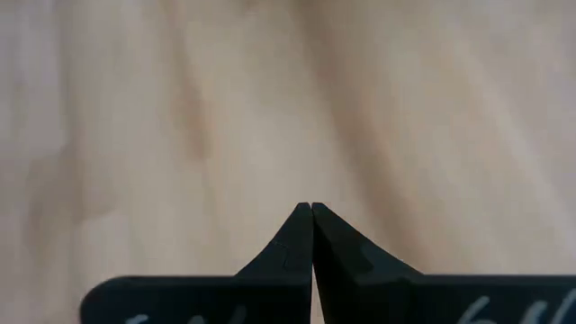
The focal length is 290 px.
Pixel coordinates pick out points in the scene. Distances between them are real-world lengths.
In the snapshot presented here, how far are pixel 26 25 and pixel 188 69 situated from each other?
0.718 ft

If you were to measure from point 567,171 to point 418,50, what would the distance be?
14.8 centimetres

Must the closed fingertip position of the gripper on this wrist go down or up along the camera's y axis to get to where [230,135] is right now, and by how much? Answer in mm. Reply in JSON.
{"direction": "up", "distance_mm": 44}

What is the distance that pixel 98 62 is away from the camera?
0.306 m

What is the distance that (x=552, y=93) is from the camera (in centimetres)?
23.4

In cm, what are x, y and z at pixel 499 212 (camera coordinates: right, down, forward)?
(16.0, 3.7, 21.6)

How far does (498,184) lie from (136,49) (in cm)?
35.8

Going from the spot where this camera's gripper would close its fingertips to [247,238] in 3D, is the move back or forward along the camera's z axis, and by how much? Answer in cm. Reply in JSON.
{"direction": "forward", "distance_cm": 12.7}

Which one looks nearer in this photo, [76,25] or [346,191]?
[346,191]

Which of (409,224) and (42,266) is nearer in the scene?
(409,224)

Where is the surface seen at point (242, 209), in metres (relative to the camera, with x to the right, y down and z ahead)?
(-0.036, 0.038, 0.243)

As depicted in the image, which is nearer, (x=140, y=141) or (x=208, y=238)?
(x=208, y=238)

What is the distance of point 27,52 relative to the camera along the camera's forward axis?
32.4 centimetres

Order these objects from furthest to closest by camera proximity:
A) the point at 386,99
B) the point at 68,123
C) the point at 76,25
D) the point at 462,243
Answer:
the point at 76,25
the point at 68,123
the point at 386,99
the point at 462,243

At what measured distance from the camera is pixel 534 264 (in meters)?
0.205

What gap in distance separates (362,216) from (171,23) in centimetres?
27.3

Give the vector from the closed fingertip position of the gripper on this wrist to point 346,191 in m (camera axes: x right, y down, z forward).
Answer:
(0.039, 0.004, 0.127)

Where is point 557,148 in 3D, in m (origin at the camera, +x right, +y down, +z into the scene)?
(0.210, -0.012, 0.223)

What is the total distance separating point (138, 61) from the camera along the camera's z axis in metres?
0.299

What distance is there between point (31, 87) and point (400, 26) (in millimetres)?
383

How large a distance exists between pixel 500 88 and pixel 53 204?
1.341ft

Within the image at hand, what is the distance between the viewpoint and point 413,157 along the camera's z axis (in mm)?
236

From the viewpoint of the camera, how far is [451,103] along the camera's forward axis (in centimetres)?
24.3

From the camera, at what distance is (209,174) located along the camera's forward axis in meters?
0.256

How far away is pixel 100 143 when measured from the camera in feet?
0.915

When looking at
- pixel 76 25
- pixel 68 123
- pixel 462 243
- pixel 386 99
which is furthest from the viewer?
pixel 76 25

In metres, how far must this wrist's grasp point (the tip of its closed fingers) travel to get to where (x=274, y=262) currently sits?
0.048
